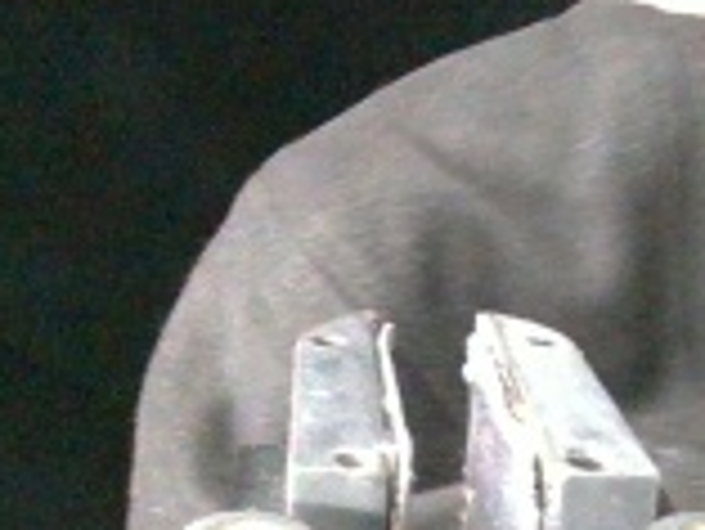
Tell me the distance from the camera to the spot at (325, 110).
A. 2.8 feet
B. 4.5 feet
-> B.
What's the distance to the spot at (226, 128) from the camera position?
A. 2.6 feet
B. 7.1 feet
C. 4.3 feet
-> C.
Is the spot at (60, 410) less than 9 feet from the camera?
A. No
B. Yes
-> B.
